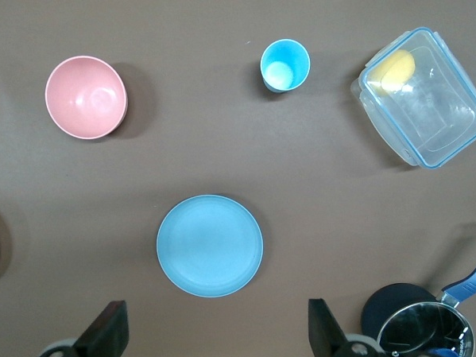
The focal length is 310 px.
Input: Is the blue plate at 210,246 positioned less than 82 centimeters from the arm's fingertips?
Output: yes
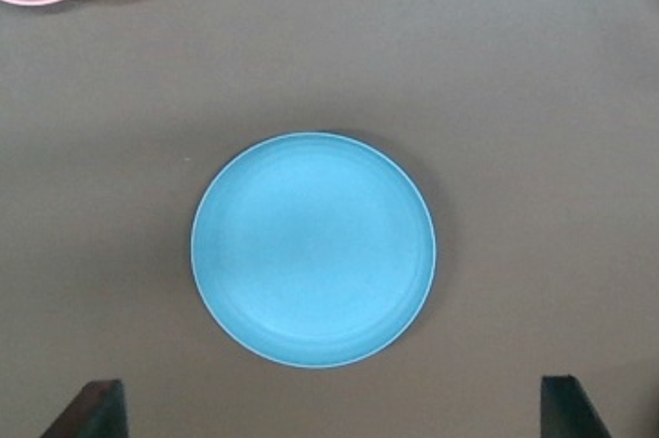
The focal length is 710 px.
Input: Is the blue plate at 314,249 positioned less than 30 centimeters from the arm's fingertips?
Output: no
